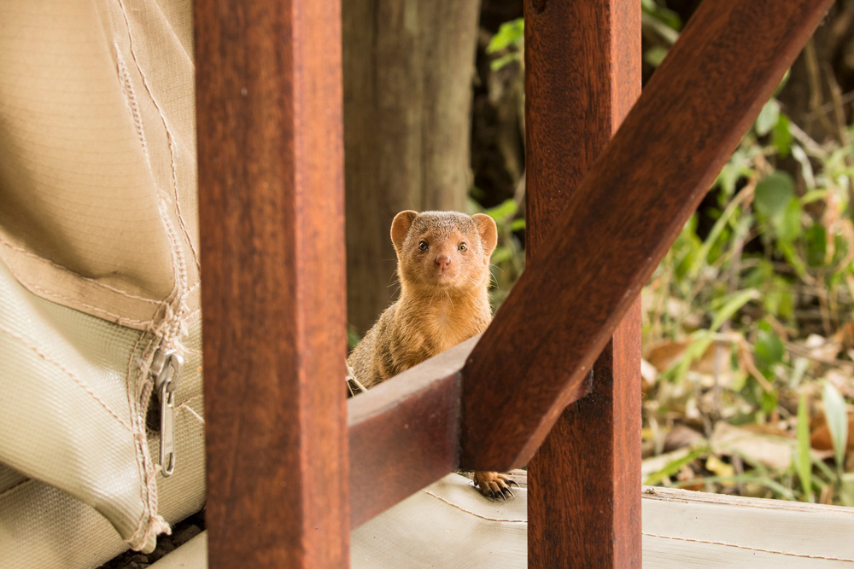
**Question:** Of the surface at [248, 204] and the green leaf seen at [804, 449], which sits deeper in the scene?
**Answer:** The green leaf seen at [804, 449].

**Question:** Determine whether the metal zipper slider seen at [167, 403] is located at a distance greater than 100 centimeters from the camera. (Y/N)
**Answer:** N

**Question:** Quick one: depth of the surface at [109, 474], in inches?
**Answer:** Somewhere near 20.4 inches.

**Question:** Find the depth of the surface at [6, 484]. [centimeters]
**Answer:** Roughly 53.1 centimeters from the viewpoint.

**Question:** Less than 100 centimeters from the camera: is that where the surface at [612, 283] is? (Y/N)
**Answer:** Y

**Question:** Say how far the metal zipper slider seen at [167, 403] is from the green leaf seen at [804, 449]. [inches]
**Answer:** approx 20.2 inches

